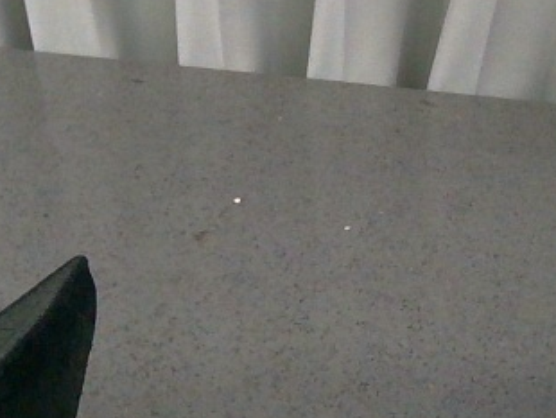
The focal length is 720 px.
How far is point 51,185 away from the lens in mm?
563

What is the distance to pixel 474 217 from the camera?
0.52 m

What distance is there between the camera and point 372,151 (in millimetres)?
594

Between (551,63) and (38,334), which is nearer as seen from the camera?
(38,334)

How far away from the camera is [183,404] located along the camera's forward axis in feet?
1.30

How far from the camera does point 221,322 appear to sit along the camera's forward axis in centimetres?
44.5

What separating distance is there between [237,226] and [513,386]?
0.22 meters

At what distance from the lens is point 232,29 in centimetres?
67.3

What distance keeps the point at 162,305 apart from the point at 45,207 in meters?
0.14

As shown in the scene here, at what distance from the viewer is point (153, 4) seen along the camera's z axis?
0.70 meters

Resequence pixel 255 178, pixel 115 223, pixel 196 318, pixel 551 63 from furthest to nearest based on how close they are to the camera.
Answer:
1. pixel 551 63
2. pixel 255 178
3. pixel 115 223
4. pixel 196 318

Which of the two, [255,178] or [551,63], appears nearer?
[255,178]

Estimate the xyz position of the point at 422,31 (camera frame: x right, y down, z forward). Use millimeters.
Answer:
(137, -168, 661)

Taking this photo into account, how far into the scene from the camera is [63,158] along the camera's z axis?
593mm

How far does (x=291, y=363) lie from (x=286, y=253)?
0.09 metres

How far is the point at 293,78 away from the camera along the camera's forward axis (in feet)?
2.32

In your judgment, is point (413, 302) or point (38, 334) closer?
point (38, 334)

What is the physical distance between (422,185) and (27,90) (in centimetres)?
39.0

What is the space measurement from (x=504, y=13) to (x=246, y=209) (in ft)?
0.96

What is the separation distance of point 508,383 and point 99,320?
24.2cm

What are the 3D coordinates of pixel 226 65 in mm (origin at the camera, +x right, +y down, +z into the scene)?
(-50, -142, 704)

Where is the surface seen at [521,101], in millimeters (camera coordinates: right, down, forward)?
(230, -102, 660)

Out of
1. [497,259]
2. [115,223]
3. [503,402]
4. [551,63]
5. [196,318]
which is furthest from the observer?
[551,63]
